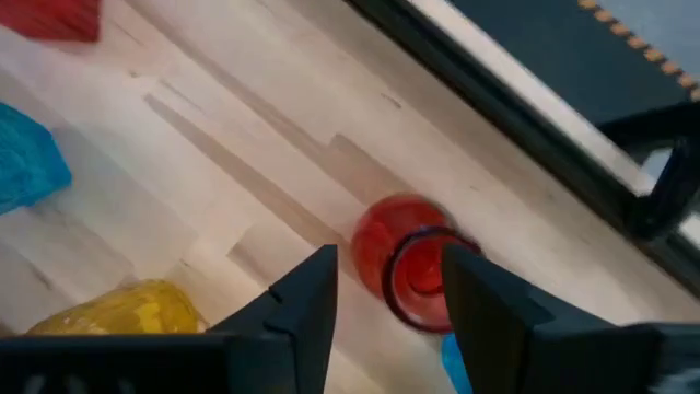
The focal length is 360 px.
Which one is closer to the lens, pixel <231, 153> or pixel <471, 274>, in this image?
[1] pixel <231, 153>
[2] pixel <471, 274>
2

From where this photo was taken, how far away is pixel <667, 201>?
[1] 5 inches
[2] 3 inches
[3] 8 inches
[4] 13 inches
3

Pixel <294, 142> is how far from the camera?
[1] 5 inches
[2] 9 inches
2

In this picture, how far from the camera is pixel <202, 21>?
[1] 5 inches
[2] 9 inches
2

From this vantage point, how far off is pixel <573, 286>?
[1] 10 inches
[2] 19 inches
1

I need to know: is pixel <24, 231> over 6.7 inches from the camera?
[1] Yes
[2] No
1

